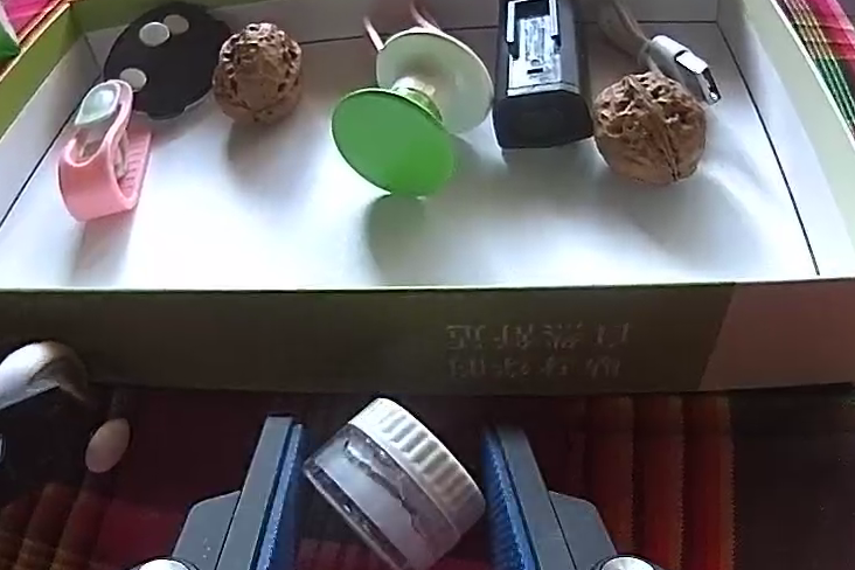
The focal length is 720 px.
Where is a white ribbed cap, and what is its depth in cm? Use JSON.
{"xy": [397, 499], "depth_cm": 10.4}
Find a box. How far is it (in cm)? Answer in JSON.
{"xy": [345, 347], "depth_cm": 13.5}
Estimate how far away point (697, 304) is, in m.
0.116
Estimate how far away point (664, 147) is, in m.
0.161
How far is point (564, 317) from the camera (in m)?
0.122
